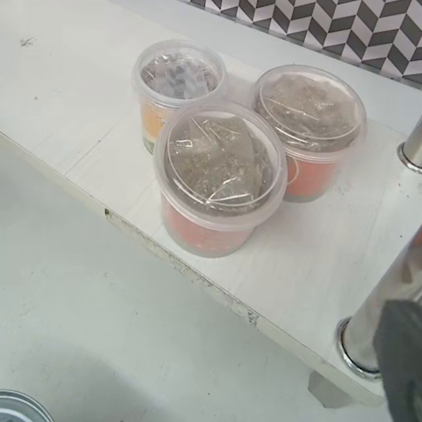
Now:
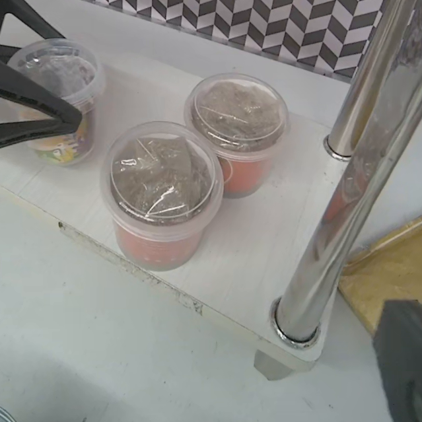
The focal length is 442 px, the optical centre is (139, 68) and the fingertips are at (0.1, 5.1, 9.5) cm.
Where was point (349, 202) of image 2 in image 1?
out of view
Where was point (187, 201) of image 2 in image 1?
[251, 189]
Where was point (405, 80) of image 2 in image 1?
out of view
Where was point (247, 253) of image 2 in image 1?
[310, 263]
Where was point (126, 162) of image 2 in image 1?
[181, 143]
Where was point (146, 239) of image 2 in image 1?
[201, 225]
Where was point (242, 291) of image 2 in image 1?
[304, 305]
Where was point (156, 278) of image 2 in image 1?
[207, 279]
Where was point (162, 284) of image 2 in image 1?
[213, 288]
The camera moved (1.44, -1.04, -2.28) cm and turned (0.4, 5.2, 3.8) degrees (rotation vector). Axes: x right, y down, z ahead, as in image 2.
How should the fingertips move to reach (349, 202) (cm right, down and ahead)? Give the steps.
Match in image 1: out of view, so can't triangulate
Depth ~ 19.4 cm
Right of the camera ~ 9.1 cm
Down from the camera ~ 5.5 cm
Offset = (right, down, depth) - fingertips = (9.1, 5.5, 19.4) - (0.1, 5.1, 9.5) = (9.0, 0.4, 9.9) cm
Would closing now pinch that exact spot? no
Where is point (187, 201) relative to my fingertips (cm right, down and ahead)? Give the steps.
Match in image 1: (251, 189)
Lens distortion: small
Without the rotation = (251, 189) rotated by (-0.4, -5.2, -3.8) degrees = (217, 184)
Disparity in x = 217 - 187 = 30 px
Pixels from centre = 217 - 139 = 78 px
Depth = (focal length * move right - pixels from centre * move ahead) / disparity = (442 * 1.44 - 78 * (-2.28)) / 30 = (636.48 - (-177.84)) / 30 = 814.32 / 30 = 27.1 cm
Right of the camera ~ 2.9 cm
Down from the camera ~ 7.6 cm
Offset = (right, down, depth) - fingertips = (2.9, 7.6, 27.1) - (0.1, 5.1, 9.5) = (2.8, 2.5, 17.6) cm
Would closing now pinch that exact spot? no
